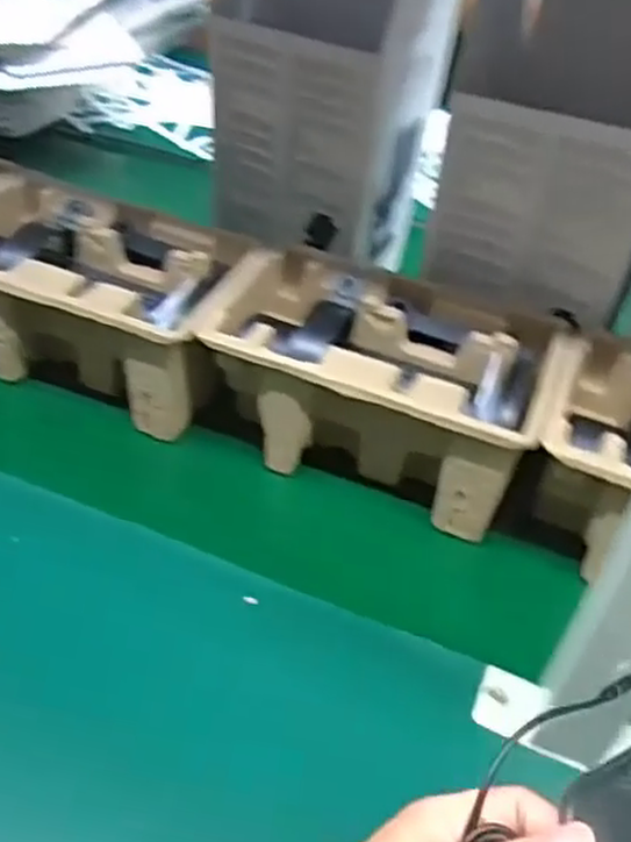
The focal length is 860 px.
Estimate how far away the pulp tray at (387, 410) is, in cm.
61.6
